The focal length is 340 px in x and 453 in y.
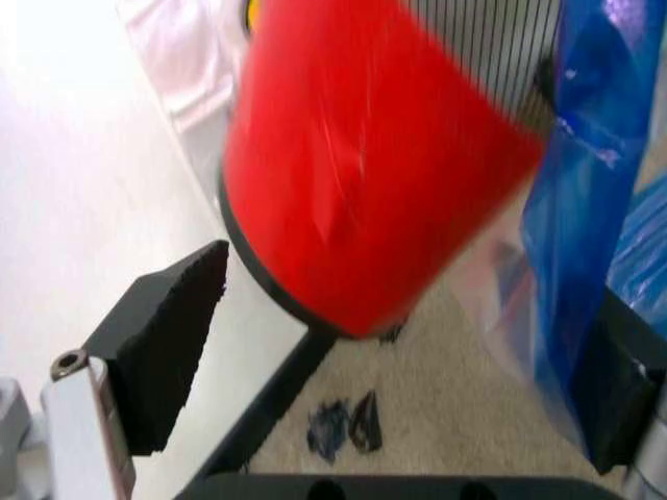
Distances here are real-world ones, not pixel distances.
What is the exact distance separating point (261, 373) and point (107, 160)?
0.262 m

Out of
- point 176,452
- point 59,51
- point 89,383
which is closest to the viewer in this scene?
point 89,383

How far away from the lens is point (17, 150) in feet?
0.886

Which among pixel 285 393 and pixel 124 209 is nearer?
pixel 124 209

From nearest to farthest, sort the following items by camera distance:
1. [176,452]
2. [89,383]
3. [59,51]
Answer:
[89,383] → [59,51] → [176,452]

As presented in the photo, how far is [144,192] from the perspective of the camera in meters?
0.337

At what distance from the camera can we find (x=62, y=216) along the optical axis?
11.54 inches

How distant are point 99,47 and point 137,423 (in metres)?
0.323

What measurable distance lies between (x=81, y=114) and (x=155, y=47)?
0.268 feet

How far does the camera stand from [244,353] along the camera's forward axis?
0.437m

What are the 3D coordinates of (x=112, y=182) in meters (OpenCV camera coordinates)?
(-0.207, -0.048, 0.317)

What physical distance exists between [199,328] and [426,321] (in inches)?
17.73

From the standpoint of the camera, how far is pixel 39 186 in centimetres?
28.1

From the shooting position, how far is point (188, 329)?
9.7 cm

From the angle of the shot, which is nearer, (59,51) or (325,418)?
(59,51)

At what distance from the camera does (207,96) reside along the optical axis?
1.176 ft

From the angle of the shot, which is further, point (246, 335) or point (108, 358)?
point (246, 335)

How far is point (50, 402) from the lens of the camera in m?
0.063

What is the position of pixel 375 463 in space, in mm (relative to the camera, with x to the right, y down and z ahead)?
(52, 185, 392)

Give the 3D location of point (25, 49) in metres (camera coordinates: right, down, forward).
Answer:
(-0.244, -0.121, 0.268)

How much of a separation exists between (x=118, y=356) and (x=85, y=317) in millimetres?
306

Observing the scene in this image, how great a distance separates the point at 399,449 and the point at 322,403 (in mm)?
121

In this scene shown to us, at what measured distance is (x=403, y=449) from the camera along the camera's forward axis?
39.3 centimetres
